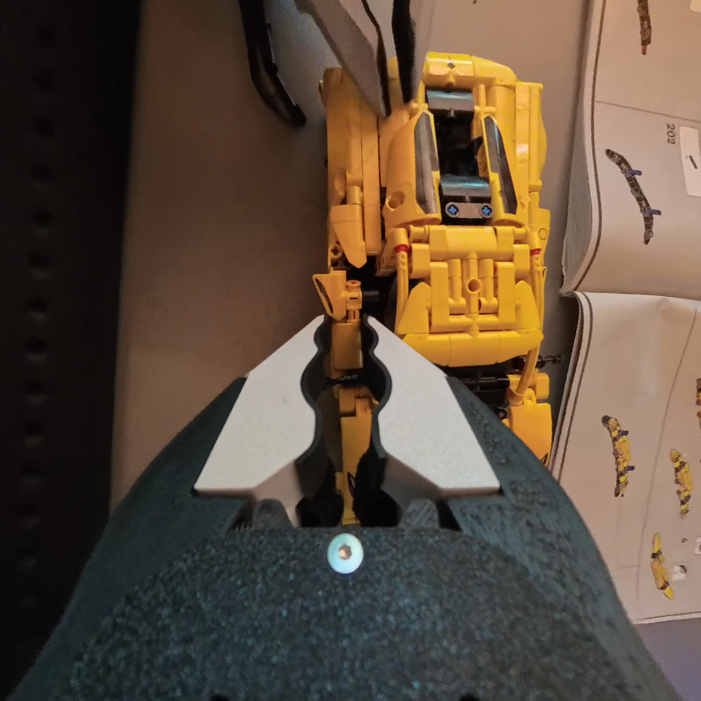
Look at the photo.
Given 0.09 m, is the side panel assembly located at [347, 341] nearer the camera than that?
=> No.
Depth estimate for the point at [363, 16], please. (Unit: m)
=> 0.111
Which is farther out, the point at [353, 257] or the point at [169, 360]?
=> point at [169, 360]
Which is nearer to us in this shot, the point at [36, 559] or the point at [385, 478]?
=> point at [385, 478]
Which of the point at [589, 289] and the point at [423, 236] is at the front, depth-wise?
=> point at [423, 236]
